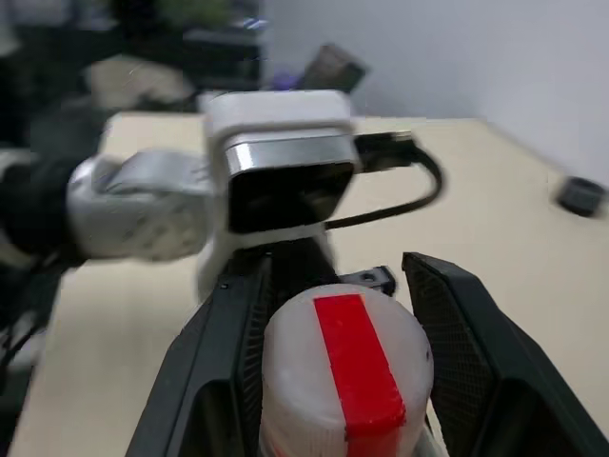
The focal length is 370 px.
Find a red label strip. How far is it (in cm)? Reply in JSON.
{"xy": [368, 394], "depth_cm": 7.0}
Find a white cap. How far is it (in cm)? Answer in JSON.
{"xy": [347, 364], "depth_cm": 7.5}
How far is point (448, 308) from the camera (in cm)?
7.6
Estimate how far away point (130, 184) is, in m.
0.21
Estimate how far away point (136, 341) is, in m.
0.28
